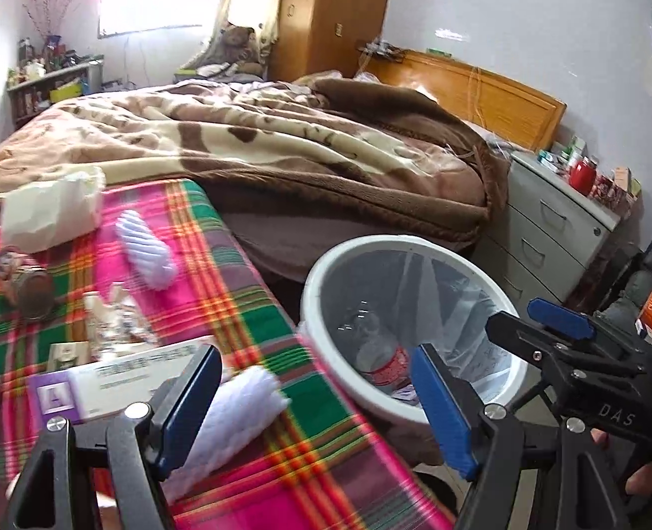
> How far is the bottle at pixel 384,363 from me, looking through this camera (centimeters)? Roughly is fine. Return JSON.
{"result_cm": 33}
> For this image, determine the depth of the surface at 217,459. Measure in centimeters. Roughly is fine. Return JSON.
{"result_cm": 14}
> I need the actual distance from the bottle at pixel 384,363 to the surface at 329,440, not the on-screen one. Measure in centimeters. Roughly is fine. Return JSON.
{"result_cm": 16}
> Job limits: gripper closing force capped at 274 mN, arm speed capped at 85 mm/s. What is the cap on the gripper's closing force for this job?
The closing force is capped at 274 mN.
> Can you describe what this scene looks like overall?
This is a bedroom with a wooden-headboard bed covered by a patterned blanket, and a grey set of drawers beside it. In front are a surface with a colourful checked cloth holding several small items and a white-rimmed bin with a liner. Black gripper parts with blue pads reach in from the bottom and right edges.
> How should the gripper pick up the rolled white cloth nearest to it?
Close the fingers gently across the middle of the roll so that it doesn't come undone.
